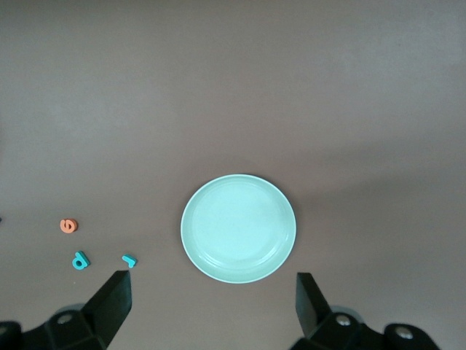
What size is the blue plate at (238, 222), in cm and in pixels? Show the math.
True size ≈ 19.9 cm
Edges: (198, 268), (278, 188)
Apparent size = √((278 - 198)² + (268 - 188)²) = 113 px
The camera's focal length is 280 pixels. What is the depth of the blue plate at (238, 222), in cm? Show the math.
Distance = focal length × true size / apparent size = 280 × 19.9 / 113 = 49.3 cm
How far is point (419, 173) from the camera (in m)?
0.492
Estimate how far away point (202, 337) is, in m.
0.553
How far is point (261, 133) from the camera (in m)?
0.477
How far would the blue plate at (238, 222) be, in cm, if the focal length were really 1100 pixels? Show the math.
Distance = focal length × true size / apparent size = 1100 × 19.9 / 113 = 193.7 cm
